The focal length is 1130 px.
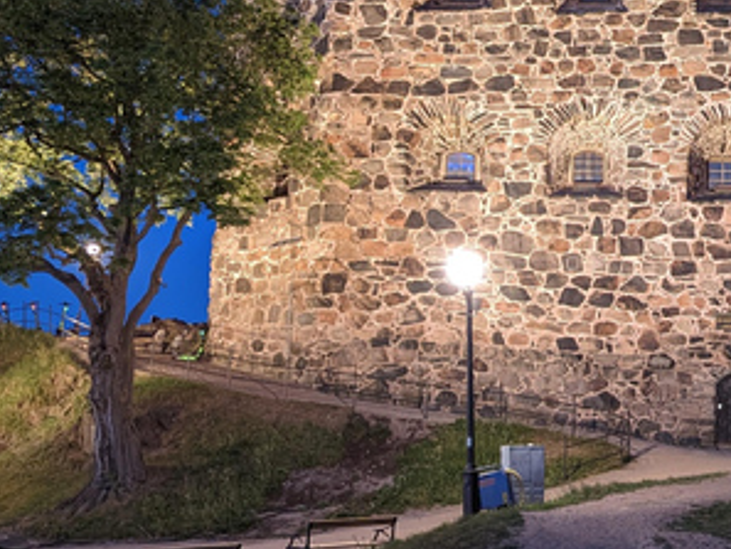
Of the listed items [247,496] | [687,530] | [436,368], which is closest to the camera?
[687,530]

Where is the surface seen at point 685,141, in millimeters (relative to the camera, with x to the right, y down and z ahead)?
(7060, -2951, 24333)

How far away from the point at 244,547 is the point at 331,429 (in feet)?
18.9

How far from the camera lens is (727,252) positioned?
24.0 meters

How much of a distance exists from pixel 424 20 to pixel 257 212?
6103 millimetres

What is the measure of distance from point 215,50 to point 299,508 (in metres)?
9.02

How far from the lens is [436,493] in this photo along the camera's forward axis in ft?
65.8

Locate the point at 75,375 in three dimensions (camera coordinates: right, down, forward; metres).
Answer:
(-6.82, 2.41, 28.93)

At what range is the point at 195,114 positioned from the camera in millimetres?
24512

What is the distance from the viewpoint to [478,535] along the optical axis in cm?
1225

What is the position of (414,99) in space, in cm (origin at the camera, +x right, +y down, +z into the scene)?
(117, -402, 2619)

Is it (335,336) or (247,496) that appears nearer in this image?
(247,496)

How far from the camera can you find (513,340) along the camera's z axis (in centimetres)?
2509

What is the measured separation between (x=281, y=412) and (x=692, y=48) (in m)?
12.0

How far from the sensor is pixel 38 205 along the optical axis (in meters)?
21.7

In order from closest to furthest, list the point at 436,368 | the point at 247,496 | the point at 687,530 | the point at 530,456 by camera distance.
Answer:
the point at 687,530
the point at 530,456
the point at 247,496
the point at 436,368

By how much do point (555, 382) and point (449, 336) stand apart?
8.50ft

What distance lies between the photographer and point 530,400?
976 inches

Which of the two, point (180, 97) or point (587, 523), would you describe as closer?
point (587, 523)

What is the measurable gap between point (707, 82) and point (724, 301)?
16.1 feet

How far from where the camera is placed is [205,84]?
76.8 ft

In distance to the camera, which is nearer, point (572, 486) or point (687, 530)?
point (687, 530)

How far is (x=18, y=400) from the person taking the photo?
29459 mm
